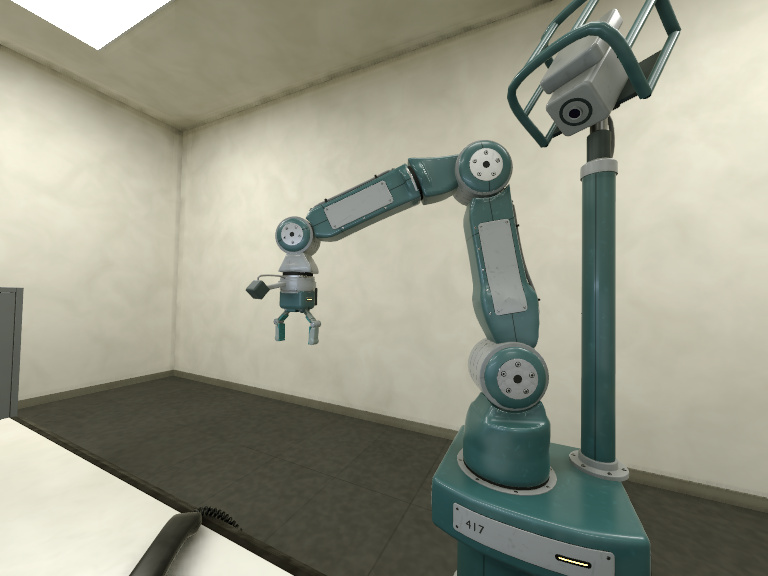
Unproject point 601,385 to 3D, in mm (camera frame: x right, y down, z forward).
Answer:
(385, 172, 536)

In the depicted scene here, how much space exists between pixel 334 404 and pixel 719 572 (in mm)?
2494

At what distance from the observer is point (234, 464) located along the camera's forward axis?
6.557 feet

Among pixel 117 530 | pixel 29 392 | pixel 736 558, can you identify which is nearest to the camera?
pixel 117 530

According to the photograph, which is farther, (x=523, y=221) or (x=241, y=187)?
(x=241, y=187)

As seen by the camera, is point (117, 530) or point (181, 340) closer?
point (117, 530)

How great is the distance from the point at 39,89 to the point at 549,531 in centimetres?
488.9

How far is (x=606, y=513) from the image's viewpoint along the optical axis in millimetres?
433

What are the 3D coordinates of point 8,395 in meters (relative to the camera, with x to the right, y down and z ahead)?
(-1.847, 0.529, 1.490)

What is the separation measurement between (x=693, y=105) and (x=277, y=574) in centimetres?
290.1

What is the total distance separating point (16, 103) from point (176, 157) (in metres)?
1.399

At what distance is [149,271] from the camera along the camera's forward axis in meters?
3.777

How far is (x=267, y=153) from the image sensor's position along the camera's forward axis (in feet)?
11.178

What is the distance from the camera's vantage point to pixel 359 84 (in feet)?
9.507

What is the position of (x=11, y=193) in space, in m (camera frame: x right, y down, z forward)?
(-3.406, -0.864, 2.770)

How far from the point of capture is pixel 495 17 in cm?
233.7

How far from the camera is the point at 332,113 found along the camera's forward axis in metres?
3.028

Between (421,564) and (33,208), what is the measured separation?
4.315m

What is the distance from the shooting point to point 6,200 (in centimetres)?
274.4

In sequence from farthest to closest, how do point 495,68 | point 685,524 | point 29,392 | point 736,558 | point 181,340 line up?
point 181,340, point 29,392, point 495,68, point 685,524, point 736,558

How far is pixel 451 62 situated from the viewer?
98.78 inches

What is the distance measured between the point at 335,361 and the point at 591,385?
2578 millimetres

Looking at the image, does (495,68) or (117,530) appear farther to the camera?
(495,68)
